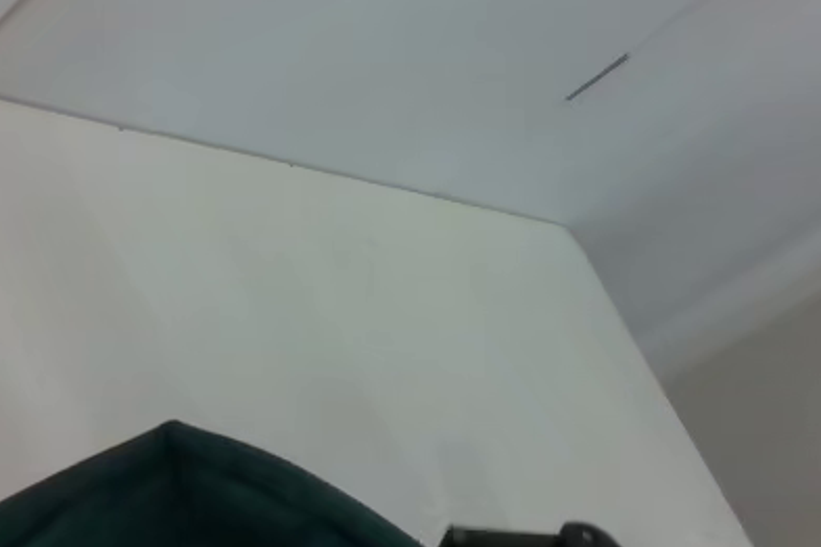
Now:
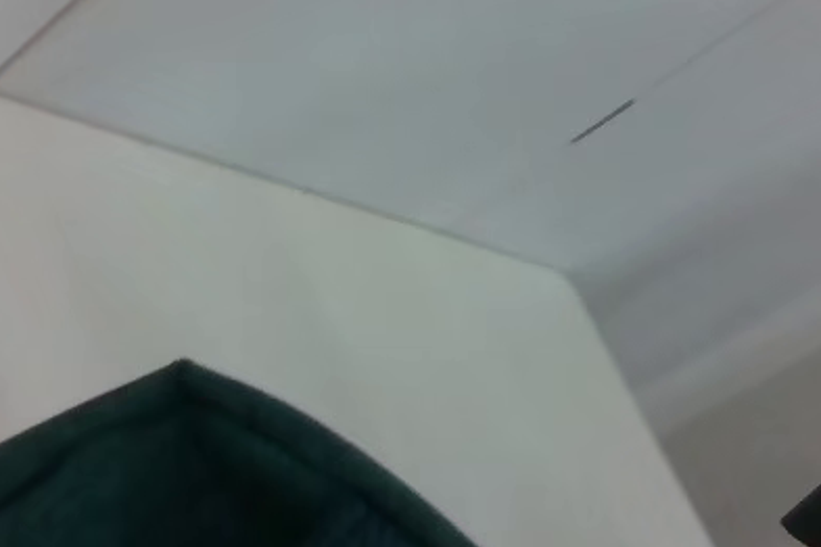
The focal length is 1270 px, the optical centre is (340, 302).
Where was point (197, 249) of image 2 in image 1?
[176, 236]
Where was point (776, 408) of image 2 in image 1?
[784, 345]
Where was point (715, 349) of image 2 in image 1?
[721, 291]
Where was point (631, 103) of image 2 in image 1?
[624, 58]
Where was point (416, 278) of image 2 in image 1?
[408, 246]
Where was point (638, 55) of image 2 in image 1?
[628, 11]
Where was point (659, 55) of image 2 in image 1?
[650, 9]
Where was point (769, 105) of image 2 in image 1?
[768, 52]
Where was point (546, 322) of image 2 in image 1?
[544, 280]
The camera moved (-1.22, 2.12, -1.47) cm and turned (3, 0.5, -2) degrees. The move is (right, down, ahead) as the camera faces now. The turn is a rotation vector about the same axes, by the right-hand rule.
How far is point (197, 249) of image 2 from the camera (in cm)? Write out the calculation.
Same point in image 1: (176, 236)
Lens distortion: small
Without the rotation = (176, 236) rotated by (-3, -0.5, 2) degrees = (166, 297)
Parallax in y = 297 − 249 = 48 px
Pixels from centre = 297 − 302 = -5 px
Depth = (focal length × move down − pixels from centre × move ahead) ÷ parallax = (1270 × 2.12 − (-5) × (-1.47)) ÷ 48 = (2692.4 − 7.35) ÷ 48 = 2685.05 ÷ 48 = 55.9 cm
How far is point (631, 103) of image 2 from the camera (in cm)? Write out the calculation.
Same point in image 1: (624, 58)
Lens distortion: small
Without the rotation = (624, 58) rotated by (-3, -0.5, 2) degrees = (617, 136)
Parallax in y = 136 − 103 = 33 px
Pixels from centre = 136 − 302 = -166 px
Depth = (focal length × move down − pixels from centre × move ahead) ÷ parallax = (1270 × 2.12 − (-166) × (-1.47)) ÷ 33 = (2692.4 − 244.02) ÷ 33 = 2448.38 ÷ 33 = 74.2 cm
